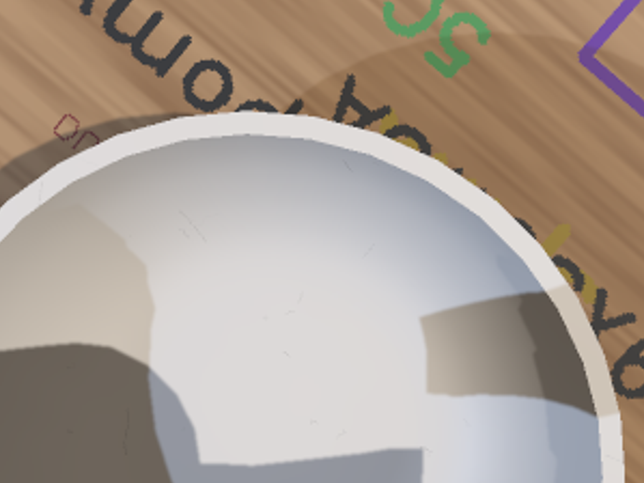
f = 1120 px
How far does point (108, 277) lie from the point of view of this shot? Answer in a sentence.
Answer:
Point (108, 277) sits 7 inches from the camera.
Say whether point (574, 481) is located less than 8.1 inches from the camera that shot this.
Answer:
yes
What's the distance from my viewpoint to point (281, 35)? Answer in a sentence.
Answer:
From the viewpoint of this photo, point (281, 35) is 7 inches away.
How far away does the bowl at (261, 428) sit from the point where this was shot? Answer in a sentence.
Answer:
From the lens, the bowl at (261, 428) is about 7 inches away.
Find the distance between point (1, 324) and the camera. Answer in a sentence.
Answer:
Point (1, 324) lies at roughly 6 inches from the camera.
What depth would a depth sensor at the camera report for point (380, 367)? Answer in a sentence.
Answer:
The depth of point (380, 367) is 7 inches.
